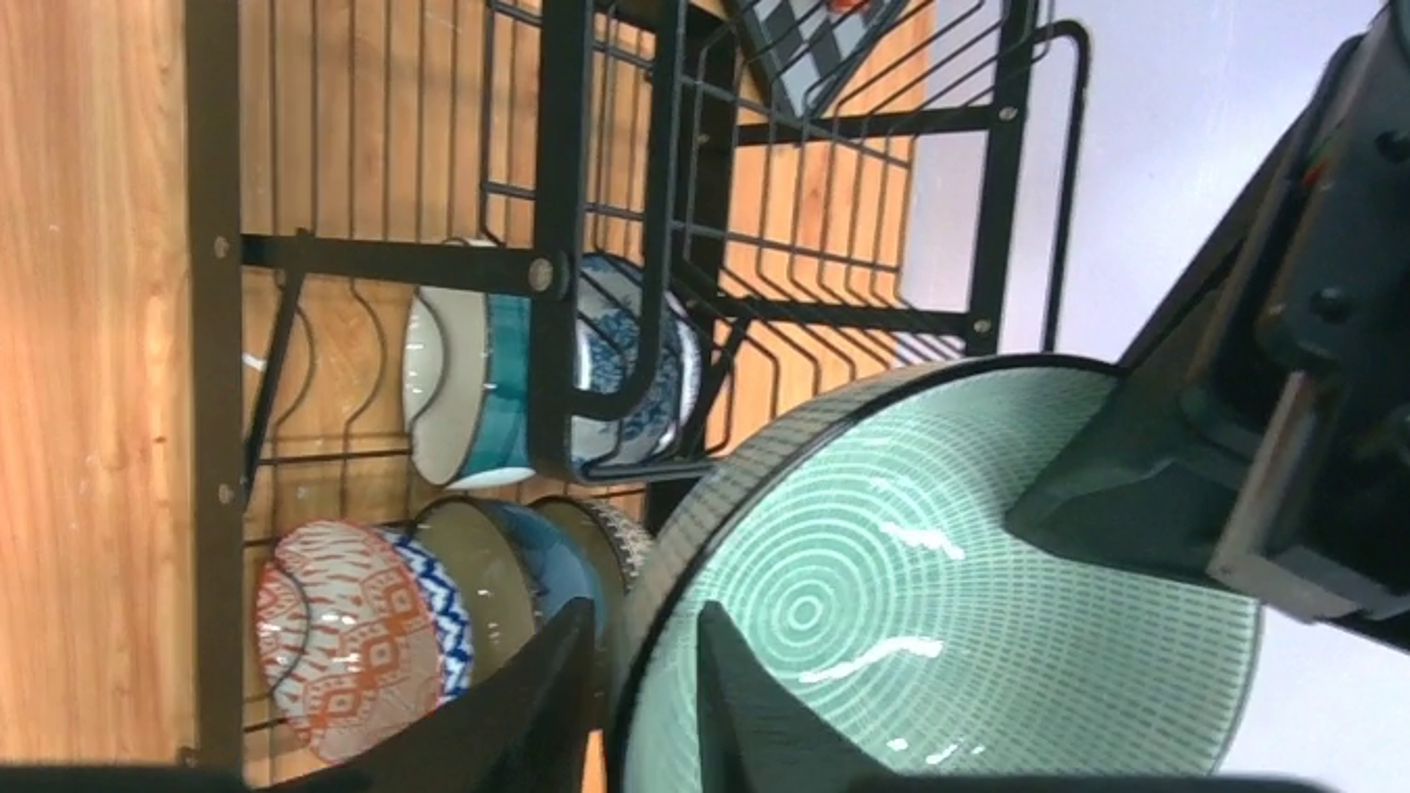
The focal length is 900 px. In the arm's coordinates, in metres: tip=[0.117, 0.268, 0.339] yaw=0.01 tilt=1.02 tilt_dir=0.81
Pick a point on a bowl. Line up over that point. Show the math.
Bowl: pixel (989, 658)
Spot straight below the gripper: (66, 431)
Offset right in the picture ≈ 0.064 m
Offset up in the picture ≈ -0.019 m
Picture right, in the arm's axes = (cos(yaw), sin(yaw)) = (cos(0.01), sin(0.01)) = (1.000, 0.010)
Picture up, in the arm's axes = (-sin(yaw), cos(yaw)) = (-0.010, 1.000)
Move = offset right × picture right + offset up × picture up = 0.064 × (1.000, 0.010) + (-0.019) × (-0.010, 1.000) = (0.064, -0.018) m
Target = tip + move = (0.117, 0.268) + (0.064, -0.018) = (0.181, 0.250) m
Length of the move = √(0.064² + (-0.018)²) = 0.066 m
Lined up already (within 0.02 m)? 0.066 ≥ 0.02, so no
